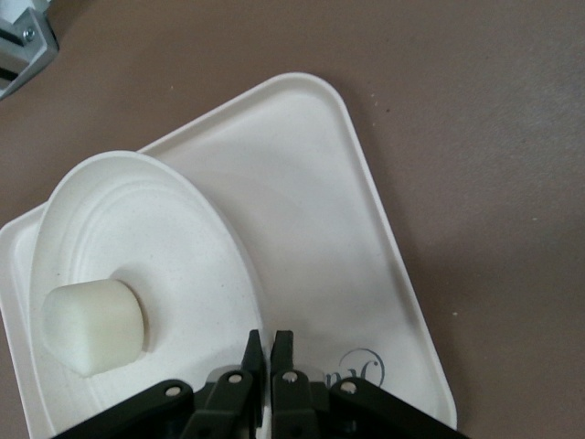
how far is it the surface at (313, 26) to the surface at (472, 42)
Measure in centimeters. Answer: 9 cm or so.
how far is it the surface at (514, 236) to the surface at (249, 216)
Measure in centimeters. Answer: 14 cm or so.
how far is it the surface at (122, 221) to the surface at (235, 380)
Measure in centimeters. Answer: 12 cm or so.
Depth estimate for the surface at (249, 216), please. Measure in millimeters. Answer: Roughly 210 mm.
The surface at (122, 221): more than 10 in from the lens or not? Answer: No
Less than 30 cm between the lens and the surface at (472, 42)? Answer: Yes
